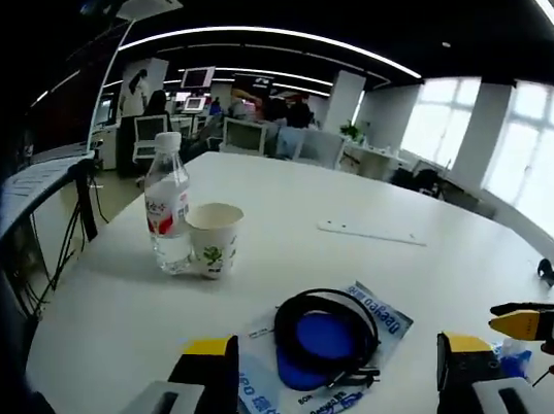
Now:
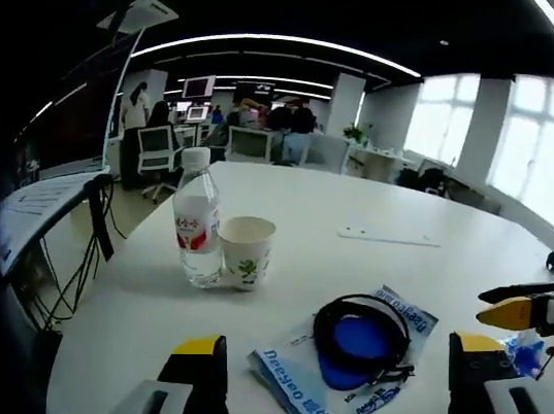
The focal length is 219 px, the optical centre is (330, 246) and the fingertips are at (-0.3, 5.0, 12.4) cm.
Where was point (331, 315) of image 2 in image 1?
[295, 309]
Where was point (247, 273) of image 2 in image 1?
[212, 260]
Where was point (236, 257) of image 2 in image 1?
[202, 244]
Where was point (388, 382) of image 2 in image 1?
[351, 386]
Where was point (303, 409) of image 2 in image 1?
[252, 406]
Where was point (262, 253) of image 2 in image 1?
[228, 241]
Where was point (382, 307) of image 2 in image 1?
[351, 304]
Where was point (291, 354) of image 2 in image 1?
[248, 347]
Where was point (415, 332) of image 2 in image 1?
[386, 333]
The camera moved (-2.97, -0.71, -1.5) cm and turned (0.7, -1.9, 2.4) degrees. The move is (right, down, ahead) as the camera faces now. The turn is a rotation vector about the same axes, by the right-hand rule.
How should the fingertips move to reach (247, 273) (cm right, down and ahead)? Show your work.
Same point in image 1: (212, 260)
Lens distortion: too large to triangulate
Depth by eye ~ 25.7 cm
Right of the camera ~ -10.4 cm
Down from the camera ~ 3.4 cm
Offset = (right, down, depth) - fingertips = (-10.4, 3.4, 25.7) - (-0.3, 5.0, 12.4) = (-10.1, -1.6, 13.3) cm
Between the fingers? no
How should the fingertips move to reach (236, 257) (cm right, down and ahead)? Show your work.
Same point in image 1: (202, 244)
Lens distortion: too large to triangulate
Depth by eye ~ 24.1 cm
Right of the camera ~ -11.0 cm
Down from the camera ~ 1.4 cm
Offset = (right, down, depth) - fingertips = (-11.0, 1.4, 24.1) - (-0.3, 5.0, 12.4) = (-10.7, -3.6, 11.7) cm
Between the fingers? no
